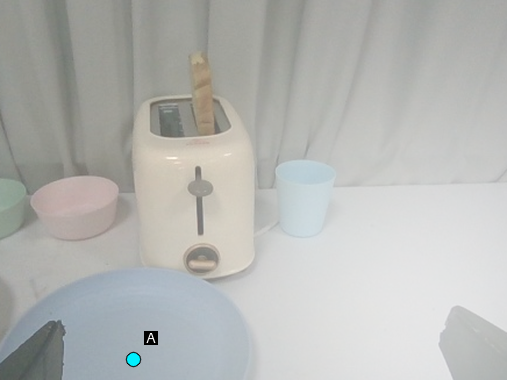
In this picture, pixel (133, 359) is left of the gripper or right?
left
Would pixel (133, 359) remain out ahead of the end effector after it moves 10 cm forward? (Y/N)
Y
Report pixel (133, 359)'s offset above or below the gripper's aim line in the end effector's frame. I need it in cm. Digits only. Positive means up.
-25.9
